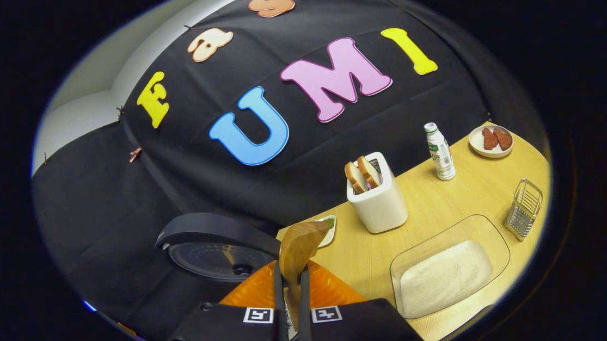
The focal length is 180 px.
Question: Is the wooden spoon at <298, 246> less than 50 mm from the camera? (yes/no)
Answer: No

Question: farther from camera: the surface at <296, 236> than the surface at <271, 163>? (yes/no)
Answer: No

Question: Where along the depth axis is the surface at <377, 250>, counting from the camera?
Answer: About 399 mm.

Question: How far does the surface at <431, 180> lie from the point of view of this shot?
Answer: Close to 483 mm.

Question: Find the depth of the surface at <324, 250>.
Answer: I'd say 519 mm.

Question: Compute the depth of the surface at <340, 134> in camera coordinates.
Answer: Somewhere near 655 mm.

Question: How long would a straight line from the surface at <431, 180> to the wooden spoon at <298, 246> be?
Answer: Approximately 591 mm.

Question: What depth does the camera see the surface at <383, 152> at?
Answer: I'd estimate 661 mm.

